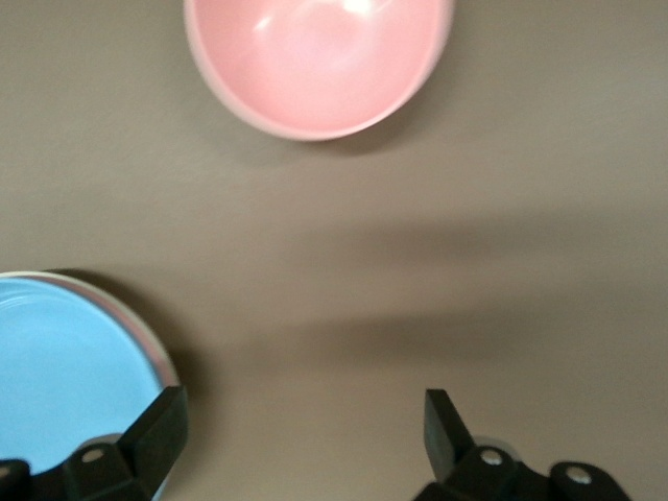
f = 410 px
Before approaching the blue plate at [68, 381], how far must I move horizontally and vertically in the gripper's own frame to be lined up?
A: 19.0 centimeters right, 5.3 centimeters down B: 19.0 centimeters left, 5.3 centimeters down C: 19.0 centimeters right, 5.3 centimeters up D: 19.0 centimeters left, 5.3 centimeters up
B
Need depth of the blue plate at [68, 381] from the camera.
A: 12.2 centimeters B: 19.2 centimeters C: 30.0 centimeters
C
